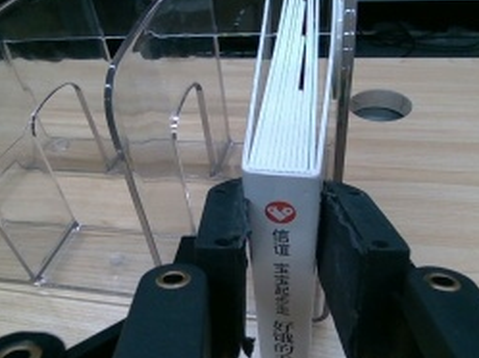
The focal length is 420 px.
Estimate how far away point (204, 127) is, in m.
0.260
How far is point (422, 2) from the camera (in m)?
1.776
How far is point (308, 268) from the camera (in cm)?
9.9
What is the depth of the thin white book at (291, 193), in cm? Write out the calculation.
True span ≈ 1.6 cm
Opposite edges: (244, 190), (319, 195)
Span in pixels = sqrt((319 - 244)^2 + (195 - 190)^2) = 75 px
Distance from the camera = focal length * true span / span in pixels = 420 * 1.6 / 75 = 9.0 cm
